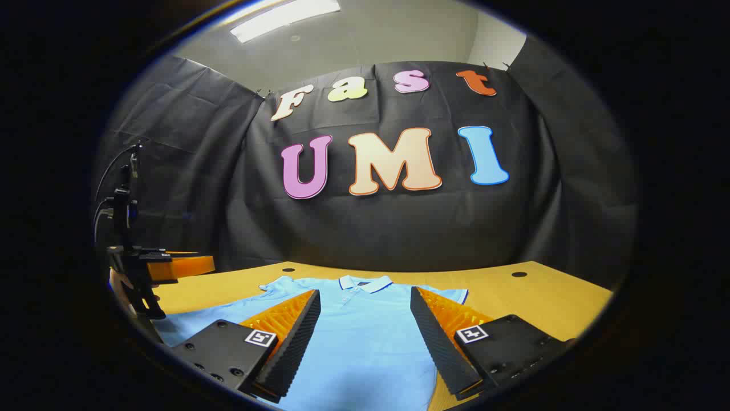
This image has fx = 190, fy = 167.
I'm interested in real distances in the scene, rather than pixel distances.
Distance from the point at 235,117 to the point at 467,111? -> 1359 millimetres
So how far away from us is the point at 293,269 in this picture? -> 681 millimetres
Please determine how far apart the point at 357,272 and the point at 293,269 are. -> 270 millimetres
